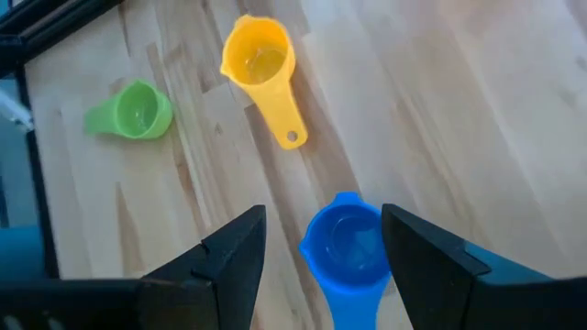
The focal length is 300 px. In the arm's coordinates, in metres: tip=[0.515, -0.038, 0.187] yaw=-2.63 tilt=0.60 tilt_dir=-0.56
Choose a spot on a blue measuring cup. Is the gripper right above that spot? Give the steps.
Blue measuring cup: at (341, 246)
Where the gripper would land: (368, 214)
Error right in the image ≈ -0.029 m
Error up in the image ≈ -0.029 m
Image right, in the arm's axes = (cos(yaw), sin(yaw)) = (cos(-2.63), sin(-2.63)) = (-0.872, -0.490)
Image up, in the arm's axes = (-sin(yaw), cos(yaw)) = (0.490, -0.872)
Move = error right × image right + error up × image up = -0.029 × (-0.872, -0.490) + (-0.029) × (0.490, -0.872) = (0.011, 0.039) m
Target = tip + move = (0.515, -0.038) + (0.011, 0.039) = (0.526, 0.001) m
Distance to move = √(0.011² + 0.039²) = 0.041 m
Lined up (within 0.02 m)? 0.041 ≥ 0.02, so no
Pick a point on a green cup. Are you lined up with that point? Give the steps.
Green cup: at (133, 115)
Where the gripper would land: (368, 214)
Error right in the image ≈ -0.276 m
Error up in the image ≈ 0.118 m
Image right, in the arm's axes = (cos(yaw), sin(yaw)) = (cos(-2.63), sin(-2.63)) = (-0.872, -0.490)
Image up, in the arm's axes = (-sin(yaw), cos(yaw)) = (0.490, -0.872)
Move = error right × image right + error up × image up = -0.276 × (-0.872, -0.490) + 0.118 × (0.490, -0.872) = (0.298, 0.032) m
Target = tip + move = (0.515, -0.038) + (0.298, 0.032) = (0.813, -0.006) m
Distance to move = √(0.298² + 0.032²) = 0.300 m
Lined up (within 0.02 m)? 0.300 ≥ 0.02, so no
